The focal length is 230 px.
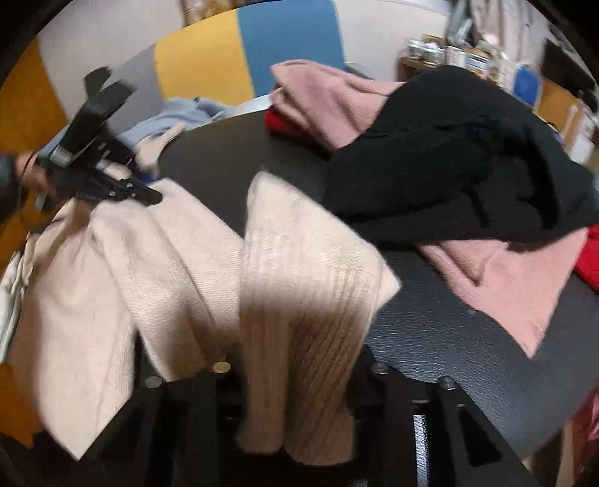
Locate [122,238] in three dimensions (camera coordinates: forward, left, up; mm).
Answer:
(150, 147, 20)

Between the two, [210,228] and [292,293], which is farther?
[210,228]

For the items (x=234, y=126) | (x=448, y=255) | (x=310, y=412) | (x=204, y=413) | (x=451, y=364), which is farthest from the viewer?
(x=234, y=126)

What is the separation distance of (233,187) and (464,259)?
0.226 meters

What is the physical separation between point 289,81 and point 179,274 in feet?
0.854

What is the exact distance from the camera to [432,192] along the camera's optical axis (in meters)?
0.133

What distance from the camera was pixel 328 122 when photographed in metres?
0.207

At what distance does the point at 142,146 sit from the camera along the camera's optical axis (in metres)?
0.371

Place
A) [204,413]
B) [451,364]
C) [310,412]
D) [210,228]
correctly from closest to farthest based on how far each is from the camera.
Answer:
[204,413], [310,412], [451,364], [210,228]

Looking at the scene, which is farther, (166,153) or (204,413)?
(166,153)

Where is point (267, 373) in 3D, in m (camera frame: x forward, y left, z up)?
(0.083, 0.012, -0.044)

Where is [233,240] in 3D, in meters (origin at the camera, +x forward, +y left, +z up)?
(0.182, 0.053, 0.017)

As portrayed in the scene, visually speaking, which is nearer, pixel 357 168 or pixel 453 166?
pixel 453 166

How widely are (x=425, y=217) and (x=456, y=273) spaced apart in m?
0.044

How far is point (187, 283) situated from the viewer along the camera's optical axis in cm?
14.1

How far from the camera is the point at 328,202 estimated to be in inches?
6.52

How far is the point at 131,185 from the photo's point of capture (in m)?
0.209

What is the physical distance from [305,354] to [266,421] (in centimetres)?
3.4

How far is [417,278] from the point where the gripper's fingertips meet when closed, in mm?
86

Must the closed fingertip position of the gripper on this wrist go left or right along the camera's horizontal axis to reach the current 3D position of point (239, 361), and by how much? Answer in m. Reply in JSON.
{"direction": "left", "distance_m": 0.026}

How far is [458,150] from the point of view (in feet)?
0.384

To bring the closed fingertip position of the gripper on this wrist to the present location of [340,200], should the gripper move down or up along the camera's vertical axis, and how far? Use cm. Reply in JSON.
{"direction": "up", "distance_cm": 8.1}

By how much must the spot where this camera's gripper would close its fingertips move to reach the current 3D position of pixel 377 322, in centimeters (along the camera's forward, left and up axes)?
(0.5, -4.9, -0.2)

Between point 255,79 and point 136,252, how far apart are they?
0.870 meters

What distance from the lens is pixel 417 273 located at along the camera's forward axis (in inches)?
5.70

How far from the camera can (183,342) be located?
0.120 m

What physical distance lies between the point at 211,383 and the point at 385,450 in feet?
0.201
